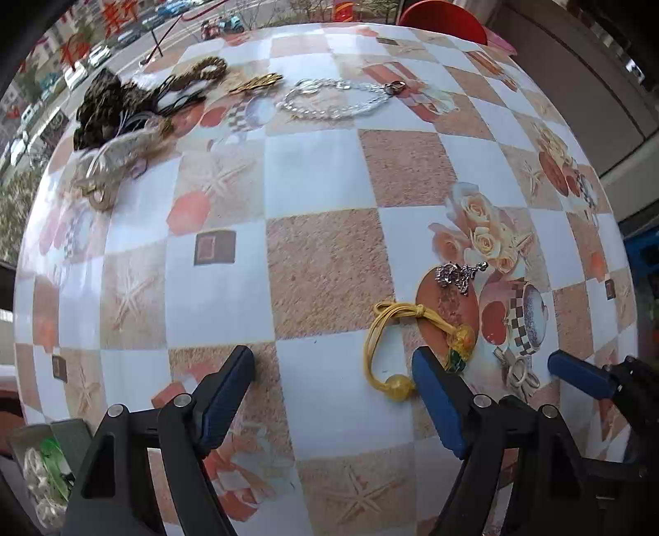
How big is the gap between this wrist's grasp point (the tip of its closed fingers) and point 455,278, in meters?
0.079

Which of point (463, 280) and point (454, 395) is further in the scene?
point (463, 280)

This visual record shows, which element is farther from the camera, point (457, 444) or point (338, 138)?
point (338, 138)

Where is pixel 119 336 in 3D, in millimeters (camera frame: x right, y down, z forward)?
(-133, 34, 115)

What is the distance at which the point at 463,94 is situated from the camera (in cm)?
17.6

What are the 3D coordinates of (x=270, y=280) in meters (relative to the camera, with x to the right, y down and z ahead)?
(-0.031, 0.000, 0.128)

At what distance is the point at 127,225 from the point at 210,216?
0.071 metres

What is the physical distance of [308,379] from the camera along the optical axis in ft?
0.387

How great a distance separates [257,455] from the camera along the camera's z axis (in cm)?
10.7

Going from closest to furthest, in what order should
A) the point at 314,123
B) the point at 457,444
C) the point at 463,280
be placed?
1. the point at 457,444
2. the point at 463,280
3. the point at 314,123

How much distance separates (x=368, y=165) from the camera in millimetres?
147

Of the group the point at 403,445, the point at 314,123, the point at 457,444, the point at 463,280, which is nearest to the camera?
the point at 457,444

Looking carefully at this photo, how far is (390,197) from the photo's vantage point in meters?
0.142

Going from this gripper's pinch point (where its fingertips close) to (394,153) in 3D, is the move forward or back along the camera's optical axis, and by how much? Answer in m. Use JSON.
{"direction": "forward", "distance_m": 0.020}

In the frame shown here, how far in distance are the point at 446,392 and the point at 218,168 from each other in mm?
173

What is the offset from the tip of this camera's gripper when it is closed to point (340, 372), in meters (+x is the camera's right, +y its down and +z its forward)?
(0.004, 0.010, -0.011)

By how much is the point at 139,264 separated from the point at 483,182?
238mm

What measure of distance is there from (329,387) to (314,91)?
0.690 feet

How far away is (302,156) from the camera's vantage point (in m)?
0.146

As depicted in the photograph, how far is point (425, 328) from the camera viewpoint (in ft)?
0.413

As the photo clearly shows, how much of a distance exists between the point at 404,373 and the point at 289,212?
0.106 m

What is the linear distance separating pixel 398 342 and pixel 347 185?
0.305 feet

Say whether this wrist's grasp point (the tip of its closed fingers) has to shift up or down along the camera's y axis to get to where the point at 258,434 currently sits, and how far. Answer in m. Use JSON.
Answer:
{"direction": "down", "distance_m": 0.044}

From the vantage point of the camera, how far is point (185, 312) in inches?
4.78

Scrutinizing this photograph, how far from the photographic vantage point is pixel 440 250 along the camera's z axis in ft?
0.446

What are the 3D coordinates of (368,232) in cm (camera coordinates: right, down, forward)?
(2.0, -2.7, 13.6)
